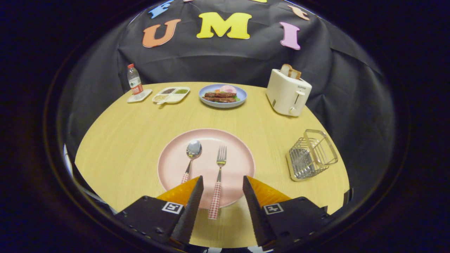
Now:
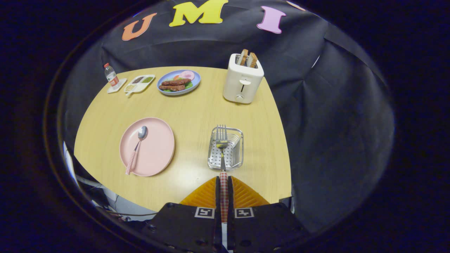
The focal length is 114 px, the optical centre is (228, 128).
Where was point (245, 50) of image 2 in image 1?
[287, 65]
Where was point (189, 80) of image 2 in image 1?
[235, 94]
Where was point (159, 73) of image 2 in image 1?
[194, 86]
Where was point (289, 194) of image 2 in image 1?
[348, 188]
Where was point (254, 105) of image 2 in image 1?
[301, 118]
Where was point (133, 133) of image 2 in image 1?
[176, 148]
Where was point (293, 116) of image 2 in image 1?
hidden
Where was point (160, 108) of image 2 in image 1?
[210, 119]
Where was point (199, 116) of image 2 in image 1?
[262, 129]
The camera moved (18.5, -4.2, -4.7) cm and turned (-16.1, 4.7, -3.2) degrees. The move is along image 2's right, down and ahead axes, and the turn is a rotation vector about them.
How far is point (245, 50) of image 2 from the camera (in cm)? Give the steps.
Same point in image 1: (287, 65)
Lens distortion: too large to triangulate
Depth ≈ 33.5 cm
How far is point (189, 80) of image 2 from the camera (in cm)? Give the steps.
Same point in image 1: (235, 94)
Lens distortion: too large to triangulate
Depth ≈ 45.0 cm
